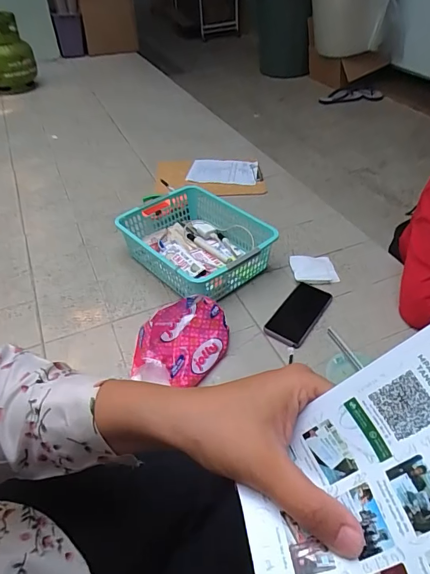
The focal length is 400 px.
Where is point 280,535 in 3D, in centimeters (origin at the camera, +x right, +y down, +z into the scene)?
(3.0, 11.4, 18.4)

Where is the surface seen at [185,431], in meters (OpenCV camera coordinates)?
(-0.016, 0.076, 0.210)

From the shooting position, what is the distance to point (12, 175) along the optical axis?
1.121 meters

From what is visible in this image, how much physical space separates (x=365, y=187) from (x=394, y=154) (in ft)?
0.912

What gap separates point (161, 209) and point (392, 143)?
46.90 inches

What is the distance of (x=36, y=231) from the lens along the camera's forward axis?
97.5 cm

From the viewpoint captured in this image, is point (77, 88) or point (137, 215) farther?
point (77, 88)

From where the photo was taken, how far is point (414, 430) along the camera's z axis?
0.178 metres

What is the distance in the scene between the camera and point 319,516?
0.173 meters

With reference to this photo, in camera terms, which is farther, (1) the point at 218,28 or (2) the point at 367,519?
(1) the point at 218,28

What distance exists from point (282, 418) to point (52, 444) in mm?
160

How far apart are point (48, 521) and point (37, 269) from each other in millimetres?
604

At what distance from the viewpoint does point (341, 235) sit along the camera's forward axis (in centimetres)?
99.1

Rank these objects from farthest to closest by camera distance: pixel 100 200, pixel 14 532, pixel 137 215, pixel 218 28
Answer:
pixel 218 28 → pixel 100 200 → pixel 137 215 → pixel 14 532

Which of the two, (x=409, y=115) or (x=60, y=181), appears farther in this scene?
(x=409, y=115)

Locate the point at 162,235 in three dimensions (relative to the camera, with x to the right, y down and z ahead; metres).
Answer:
(-0.124, -0.121, 0.948)

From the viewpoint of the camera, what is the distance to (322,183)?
1.556m

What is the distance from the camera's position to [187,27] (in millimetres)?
1875

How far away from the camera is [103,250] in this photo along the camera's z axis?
93.8 cm

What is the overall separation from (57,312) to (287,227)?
58.3cm

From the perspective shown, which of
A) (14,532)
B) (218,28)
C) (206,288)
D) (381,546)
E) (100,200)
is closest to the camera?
(381,546)

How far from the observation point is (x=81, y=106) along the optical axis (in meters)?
1.368

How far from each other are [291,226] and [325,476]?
0.876 meters
